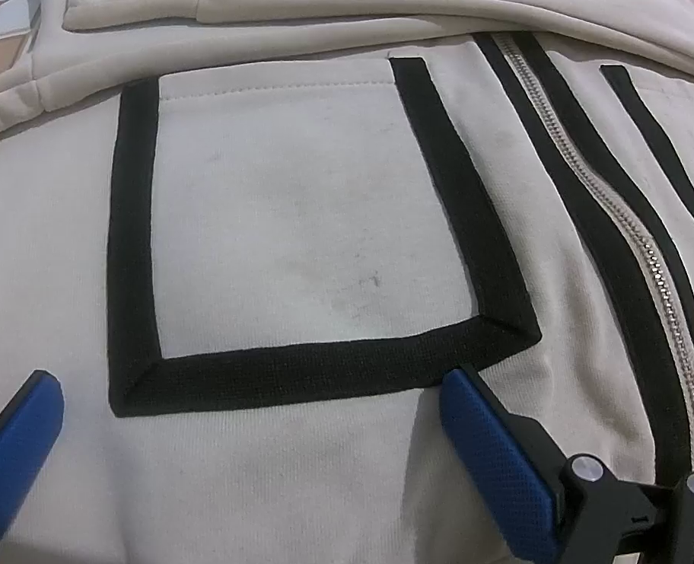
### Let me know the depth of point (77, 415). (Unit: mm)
102 mm

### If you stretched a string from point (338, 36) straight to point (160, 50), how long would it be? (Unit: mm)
73 mm

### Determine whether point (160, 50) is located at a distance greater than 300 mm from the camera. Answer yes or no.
no

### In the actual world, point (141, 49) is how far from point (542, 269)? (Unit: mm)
165 mm

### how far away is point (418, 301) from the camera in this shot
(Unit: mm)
130 mm

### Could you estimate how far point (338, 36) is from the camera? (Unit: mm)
175 mm

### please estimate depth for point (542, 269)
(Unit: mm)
130 mm

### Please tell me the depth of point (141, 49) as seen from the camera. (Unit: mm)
155 mm

